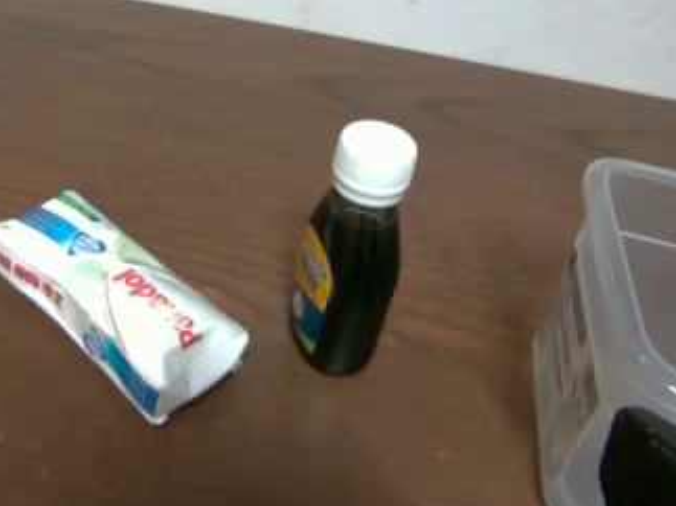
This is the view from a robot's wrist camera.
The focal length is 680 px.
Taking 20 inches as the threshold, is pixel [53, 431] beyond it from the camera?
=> No
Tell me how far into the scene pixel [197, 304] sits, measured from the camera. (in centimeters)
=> 28.0 centimeters from the camera.
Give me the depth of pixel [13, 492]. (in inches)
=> Its depth is about 9.4 inches.
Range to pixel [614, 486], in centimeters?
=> 8.6 centimeters or so.
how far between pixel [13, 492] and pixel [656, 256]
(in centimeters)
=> That's roughly 28.1 centimeters.
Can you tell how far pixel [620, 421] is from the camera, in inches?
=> Depth: 3.5 inches.
